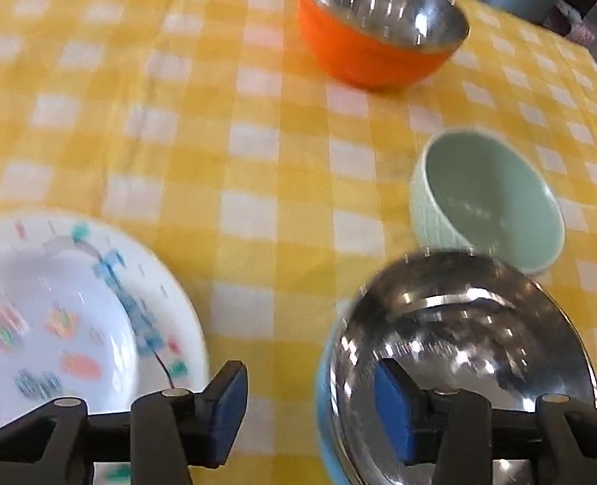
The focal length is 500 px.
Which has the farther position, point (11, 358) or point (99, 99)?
point (99, 99)

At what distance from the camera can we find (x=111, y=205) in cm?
23.8

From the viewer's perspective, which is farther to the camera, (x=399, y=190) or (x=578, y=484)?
(x=399, y=190)

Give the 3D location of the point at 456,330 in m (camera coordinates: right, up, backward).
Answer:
(0.063, -0.035, -0.191)

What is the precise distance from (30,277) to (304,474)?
0.472ft

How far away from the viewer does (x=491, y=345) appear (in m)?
0.189

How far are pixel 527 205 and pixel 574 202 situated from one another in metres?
0.125

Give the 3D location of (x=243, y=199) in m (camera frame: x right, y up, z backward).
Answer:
(-0.029, 0.023, -0.262)

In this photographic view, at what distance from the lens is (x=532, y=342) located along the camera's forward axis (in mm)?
185

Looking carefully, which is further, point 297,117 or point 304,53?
point 304,53

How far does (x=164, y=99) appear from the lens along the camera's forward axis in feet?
0.938

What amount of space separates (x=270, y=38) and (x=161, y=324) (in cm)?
23.9

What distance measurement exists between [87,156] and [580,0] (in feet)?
6.396

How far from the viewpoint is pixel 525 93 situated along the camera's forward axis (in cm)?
42.0

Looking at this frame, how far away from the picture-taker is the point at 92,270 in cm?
19.7

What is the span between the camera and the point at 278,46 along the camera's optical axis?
0.344 metres

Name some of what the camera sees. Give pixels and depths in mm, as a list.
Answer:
- pale green bowl (487, 202): 277 mm

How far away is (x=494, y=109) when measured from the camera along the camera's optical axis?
1.262ft
